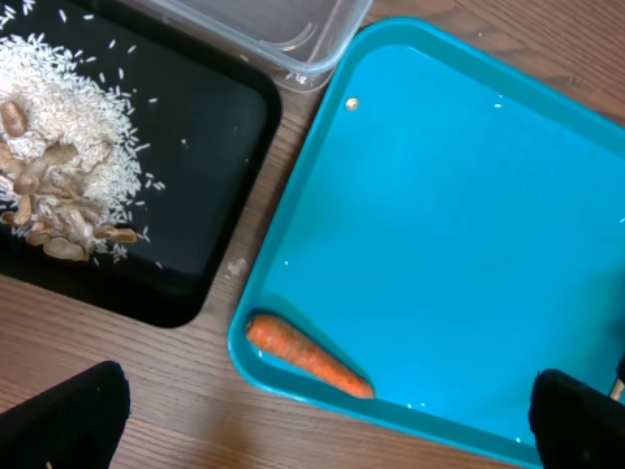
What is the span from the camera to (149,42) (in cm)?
28.9

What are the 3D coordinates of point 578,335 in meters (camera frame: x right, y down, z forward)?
(0.244, 0.092, 0.373)

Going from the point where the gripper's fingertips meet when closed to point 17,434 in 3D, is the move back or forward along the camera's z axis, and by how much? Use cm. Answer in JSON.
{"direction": "back", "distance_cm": 3.0}

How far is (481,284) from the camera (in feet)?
1.157

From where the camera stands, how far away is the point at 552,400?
85 mm

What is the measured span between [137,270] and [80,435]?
261mm

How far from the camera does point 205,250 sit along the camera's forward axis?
32.7 centimetres

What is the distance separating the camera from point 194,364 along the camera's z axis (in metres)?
0.349

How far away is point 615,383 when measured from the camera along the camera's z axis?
15.30 inches

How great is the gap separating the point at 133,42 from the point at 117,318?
20.2cm

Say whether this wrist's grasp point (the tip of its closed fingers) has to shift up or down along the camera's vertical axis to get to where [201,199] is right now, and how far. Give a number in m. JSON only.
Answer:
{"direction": "up", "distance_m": 0.060}

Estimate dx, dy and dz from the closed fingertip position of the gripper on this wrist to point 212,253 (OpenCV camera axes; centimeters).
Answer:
(-7.9, -2.0, 23.2)

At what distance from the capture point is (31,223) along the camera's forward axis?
30.7 cm

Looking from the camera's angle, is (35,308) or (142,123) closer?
(142,123)

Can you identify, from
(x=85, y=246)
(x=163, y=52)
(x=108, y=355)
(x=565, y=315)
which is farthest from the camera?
(x=565, y=315)

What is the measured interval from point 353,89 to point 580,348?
0.310m

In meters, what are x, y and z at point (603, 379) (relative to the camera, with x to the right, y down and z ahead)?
(0.278, 0.138, 0.387)

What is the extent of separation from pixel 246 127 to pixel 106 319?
184 mm

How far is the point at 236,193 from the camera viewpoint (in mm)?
318

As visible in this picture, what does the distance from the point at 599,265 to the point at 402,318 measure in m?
0.181

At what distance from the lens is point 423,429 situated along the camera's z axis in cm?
36.9

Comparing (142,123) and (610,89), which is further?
(610,89)

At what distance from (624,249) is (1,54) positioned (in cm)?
50.0

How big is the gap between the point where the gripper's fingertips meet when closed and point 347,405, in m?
0.283

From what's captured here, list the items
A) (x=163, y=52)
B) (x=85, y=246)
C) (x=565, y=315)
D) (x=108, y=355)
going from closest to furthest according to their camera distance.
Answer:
1. (x=163, y=52)
2. (x=85, y=246)
3. (x=108, y=355)
4. (x=565, y=315)

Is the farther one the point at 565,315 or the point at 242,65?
the point at 565,315

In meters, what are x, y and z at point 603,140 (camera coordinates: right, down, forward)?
(0.235, -0.076, 0.328)
